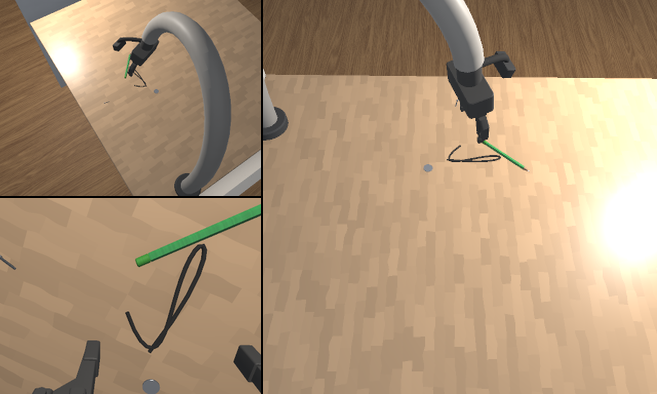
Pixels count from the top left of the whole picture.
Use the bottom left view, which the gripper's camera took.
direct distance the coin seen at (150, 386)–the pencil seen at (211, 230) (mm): 172
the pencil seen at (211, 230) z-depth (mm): 178
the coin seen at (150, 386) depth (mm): 230
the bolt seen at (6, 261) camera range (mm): 197
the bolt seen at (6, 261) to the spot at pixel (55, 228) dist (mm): 64
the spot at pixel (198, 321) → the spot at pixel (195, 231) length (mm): 86
